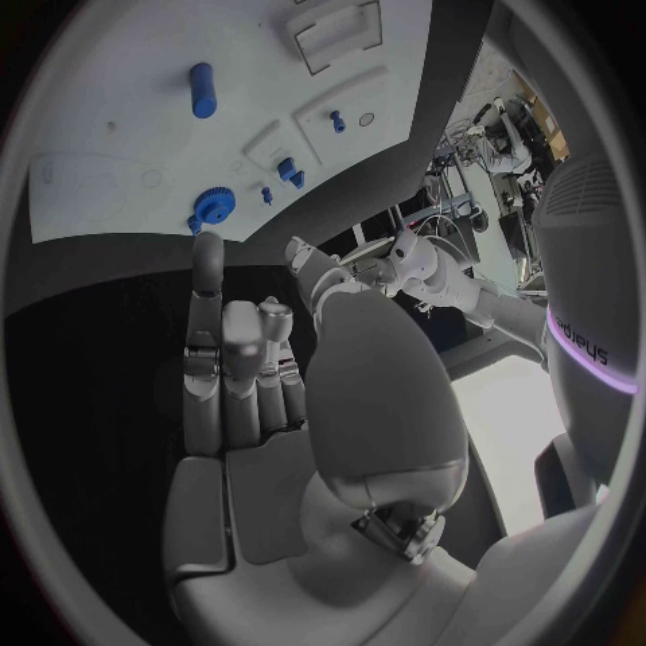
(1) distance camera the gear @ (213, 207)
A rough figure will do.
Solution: 20 centimeters.
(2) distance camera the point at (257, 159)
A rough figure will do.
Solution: 18 centimeters.
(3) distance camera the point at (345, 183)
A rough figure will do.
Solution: 34 centimeters.
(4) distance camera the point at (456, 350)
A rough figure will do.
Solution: 209 centimeters.
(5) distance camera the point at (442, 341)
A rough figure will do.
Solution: 223 centimeters.
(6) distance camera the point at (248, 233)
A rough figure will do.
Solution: 36 centimeters.
